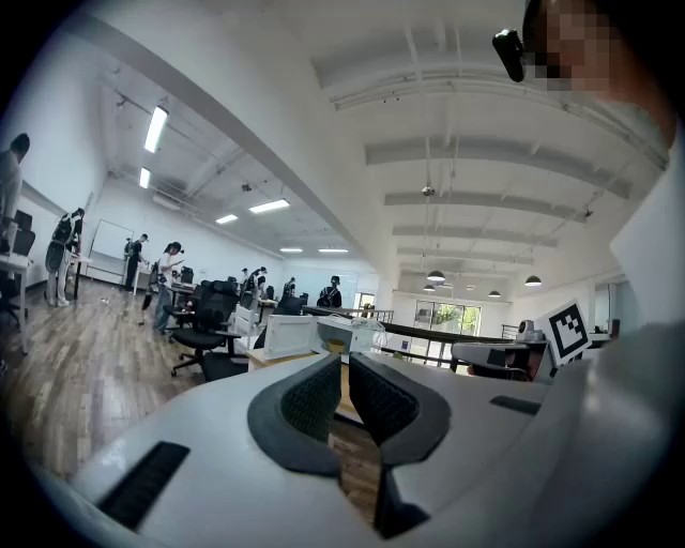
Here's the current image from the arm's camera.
- Quick check: how far is the point at x=210, y=291 from the point at x=381, y=231?
a. 12.6 ft b. 21.2 ft
- a
- Which of the point at x=381, y=231 and the point at x=437, y=171 is at the front, depth-wise?
a. the point at x=437, y=171 b. the point at x=381, y=231
- a
- Report the depth value at the point at x=210, y=194.
a. 45.8 ft b. 24.1 ft c. 87.1 ft d. 12.7 ft
- d
- How far back from the lens is the point at x=236, y=167?
a. 5.9 ft b. 3.7 ft c. 9.3 ft d. 2.3 ft
- c
- What's the z-distance of the point at x=214, y=217 from the camera?
a. 15.3 ft b. 38.5 ft c. 24.3 ft
- a
- Report the depth value at the point at x=375, y=262.
a. 12.7 ft b. 6.3 ft
- a
- how about the point at x=210, y=291, is it farther than 2 ft from the camera
a. No b. Yes
- b
- Give the 3D distance separating the point at x=437, y=171 and the point at x=214, y=217.
a. 22.1 ft b. 11.5 ft
- a
